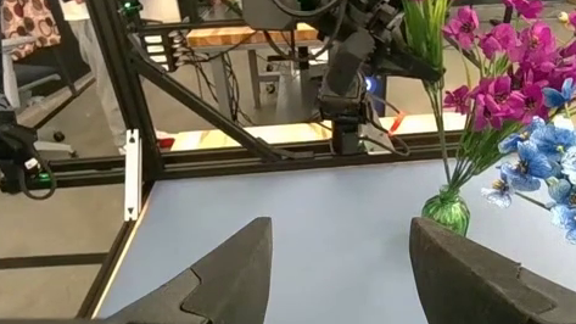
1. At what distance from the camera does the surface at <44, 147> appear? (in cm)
259.5
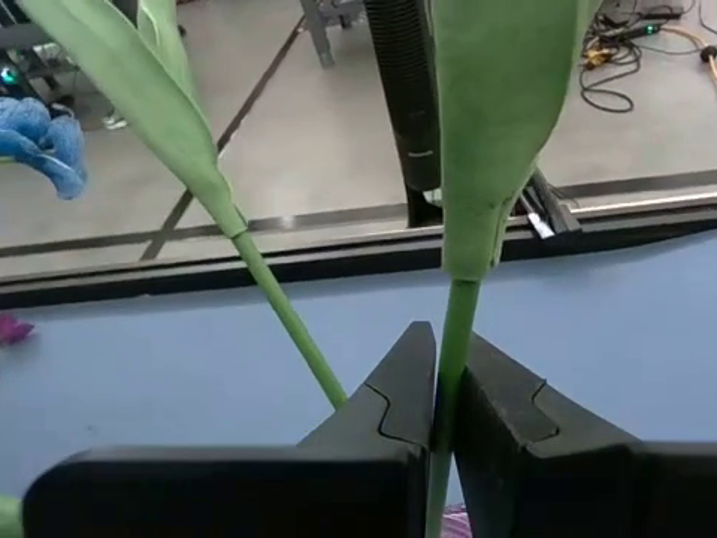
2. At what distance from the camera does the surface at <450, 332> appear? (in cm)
8.5
